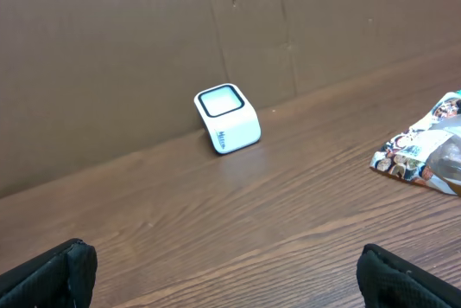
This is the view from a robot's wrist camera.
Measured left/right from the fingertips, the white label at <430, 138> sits 24.4 centimetres right.
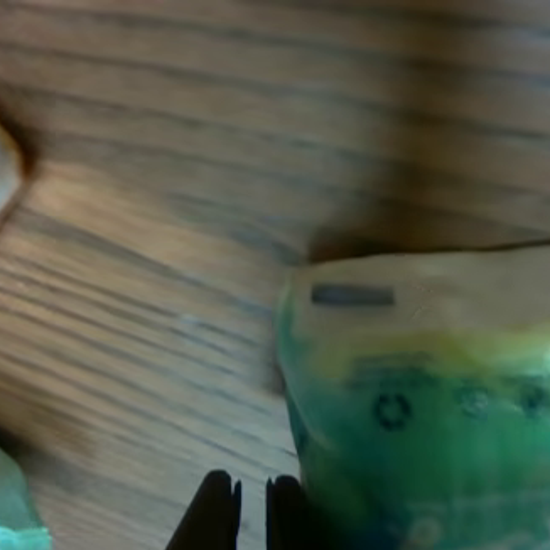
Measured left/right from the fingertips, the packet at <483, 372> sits 2.8 centimetres right.
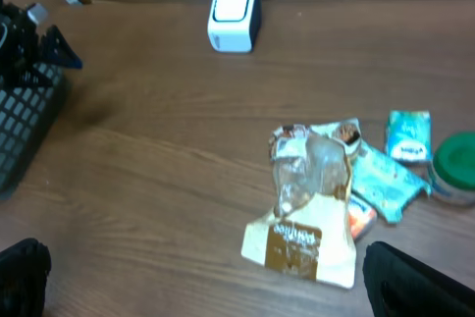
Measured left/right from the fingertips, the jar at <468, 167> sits 28.5 centimetres right.
